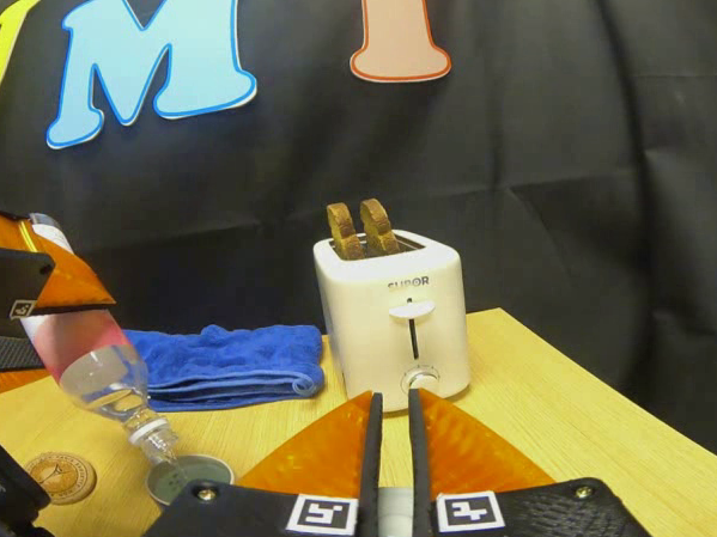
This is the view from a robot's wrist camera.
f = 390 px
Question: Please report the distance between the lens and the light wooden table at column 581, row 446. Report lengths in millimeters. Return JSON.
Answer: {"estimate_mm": 232}

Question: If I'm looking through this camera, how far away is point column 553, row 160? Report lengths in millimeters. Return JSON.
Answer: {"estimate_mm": 499}

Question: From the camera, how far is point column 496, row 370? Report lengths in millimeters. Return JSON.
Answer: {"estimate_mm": 390}

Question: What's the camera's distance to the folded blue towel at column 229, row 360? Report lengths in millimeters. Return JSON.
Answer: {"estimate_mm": 427}

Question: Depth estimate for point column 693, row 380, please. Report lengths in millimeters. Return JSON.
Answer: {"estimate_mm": 351}

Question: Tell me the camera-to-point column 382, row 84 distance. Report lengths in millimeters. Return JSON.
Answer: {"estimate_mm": 490}

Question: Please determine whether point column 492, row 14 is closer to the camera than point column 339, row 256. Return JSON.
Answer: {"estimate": false}

